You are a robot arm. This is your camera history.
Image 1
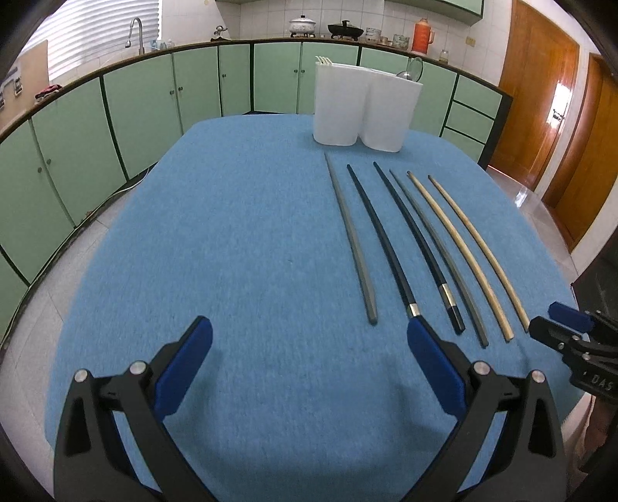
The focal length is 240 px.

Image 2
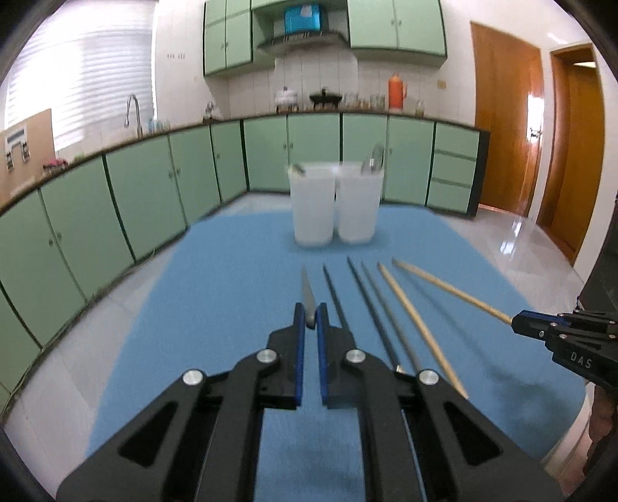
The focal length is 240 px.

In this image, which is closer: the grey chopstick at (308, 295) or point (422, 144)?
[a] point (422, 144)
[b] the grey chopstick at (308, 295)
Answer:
b
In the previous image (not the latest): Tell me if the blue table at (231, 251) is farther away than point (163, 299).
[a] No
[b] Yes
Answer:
b
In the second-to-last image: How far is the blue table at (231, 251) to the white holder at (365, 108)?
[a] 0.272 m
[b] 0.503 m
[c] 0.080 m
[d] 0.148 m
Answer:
a
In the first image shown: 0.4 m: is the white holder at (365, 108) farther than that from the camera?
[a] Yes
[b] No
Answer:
b
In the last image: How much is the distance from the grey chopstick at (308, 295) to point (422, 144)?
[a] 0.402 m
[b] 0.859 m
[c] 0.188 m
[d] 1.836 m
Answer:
d
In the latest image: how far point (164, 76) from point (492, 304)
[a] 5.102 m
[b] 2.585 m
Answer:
b
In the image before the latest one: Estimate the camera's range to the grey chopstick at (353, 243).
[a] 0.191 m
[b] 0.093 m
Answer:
a
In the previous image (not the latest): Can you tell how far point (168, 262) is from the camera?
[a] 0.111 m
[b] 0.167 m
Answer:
b
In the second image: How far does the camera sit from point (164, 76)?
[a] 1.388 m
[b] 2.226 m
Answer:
a
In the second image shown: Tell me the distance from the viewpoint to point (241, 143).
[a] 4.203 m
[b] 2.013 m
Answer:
b
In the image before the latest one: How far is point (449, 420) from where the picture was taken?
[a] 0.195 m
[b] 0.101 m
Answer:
b
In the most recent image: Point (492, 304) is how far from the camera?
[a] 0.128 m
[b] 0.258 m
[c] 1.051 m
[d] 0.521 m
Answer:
b
